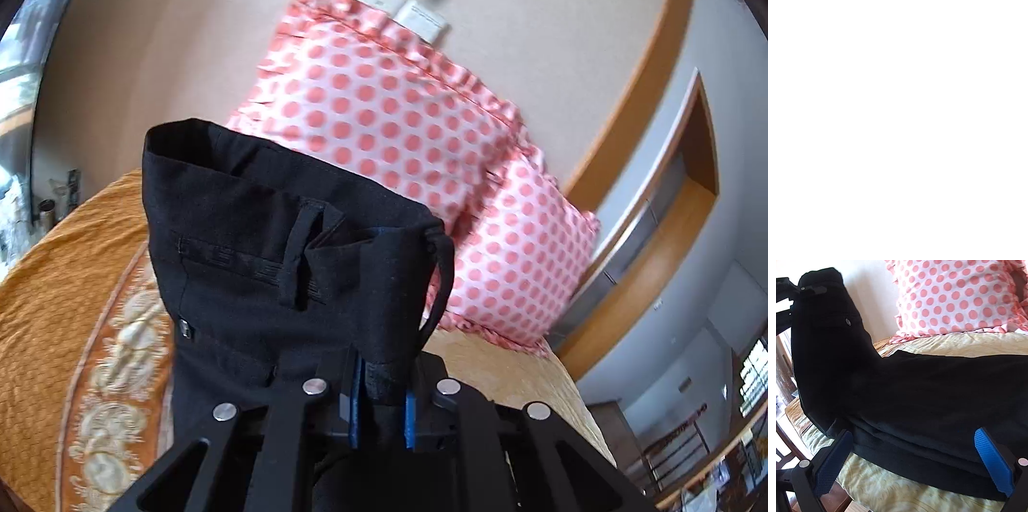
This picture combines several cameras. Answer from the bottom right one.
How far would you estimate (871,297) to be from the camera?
74.4 centimetres

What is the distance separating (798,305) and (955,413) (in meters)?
0.269

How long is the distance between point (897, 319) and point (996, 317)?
0.415 meters

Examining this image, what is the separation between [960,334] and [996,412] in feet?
1.192

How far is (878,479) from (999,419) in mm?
136

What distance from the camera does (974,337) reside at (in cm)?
38.8

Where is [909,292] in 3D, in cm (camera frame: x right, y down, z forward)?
(2.2, -34.2, 50.3)

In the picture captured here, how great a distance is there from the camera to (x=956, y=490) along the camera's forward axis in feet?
0.329

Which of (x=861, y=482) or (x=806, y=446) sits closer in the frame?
(x=861, y=482)

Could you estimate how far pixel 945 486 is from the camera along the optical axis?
0.351 ft

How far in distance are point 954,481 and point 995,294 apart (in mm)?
469

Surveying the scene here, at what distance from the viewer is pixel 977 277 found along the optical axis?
342 millimetres

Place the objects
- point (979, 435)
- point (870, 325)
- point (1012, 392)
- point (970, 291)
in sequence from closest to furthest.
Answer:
point (979, 435), point (1012, 392), point (970, 291), point (870, 325)

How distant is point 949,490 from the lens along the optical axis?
10.3 cm

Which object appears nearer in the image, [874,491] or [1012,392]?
[874,491]

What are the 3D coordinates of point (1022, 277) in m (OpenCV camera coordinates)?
(0.383, -0.358, 0.297)

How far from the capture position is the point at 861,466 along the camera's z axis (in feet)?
0.521

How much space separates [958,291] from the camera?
0.392 metres

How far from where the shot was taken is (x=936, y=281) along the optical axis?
420 millimetres

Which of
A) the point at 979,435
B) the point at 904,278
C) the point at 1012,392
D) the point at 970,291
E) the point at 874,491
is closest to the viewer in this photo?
the point at 979,435

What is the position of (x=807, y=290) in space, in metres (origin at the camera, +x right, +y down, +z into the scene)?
(-0.145, -0.142, 0.172)

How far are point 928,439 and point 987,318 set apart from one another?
0.402 metres

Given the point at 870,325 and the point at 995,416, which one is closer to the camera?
the point at 995,416
